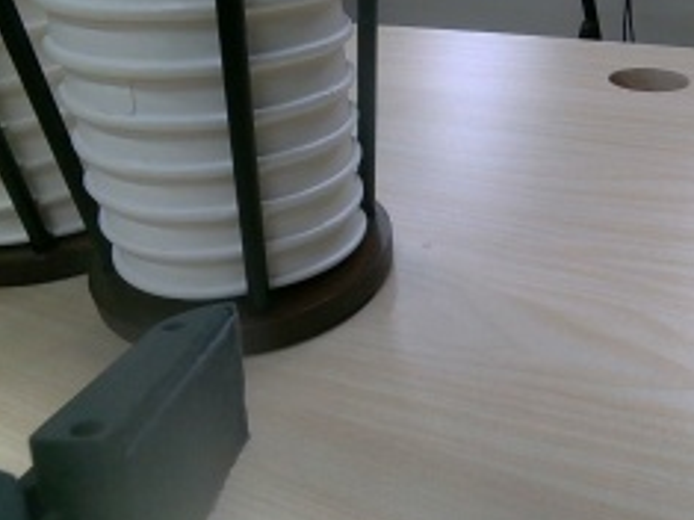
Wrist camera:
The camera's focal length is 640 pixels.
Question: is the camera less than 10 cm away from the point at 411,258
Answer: No.

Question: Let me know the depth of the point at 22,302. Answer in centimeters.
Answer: Approximately 24.8 cm.

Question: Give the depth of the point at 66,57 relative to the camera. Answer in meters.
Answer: Approximately 0.181 m.

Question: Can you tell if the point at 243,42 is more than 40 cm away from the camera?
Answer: No.

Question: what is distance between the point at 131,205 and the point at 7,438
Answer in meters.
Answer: Approximately 0.073 m.

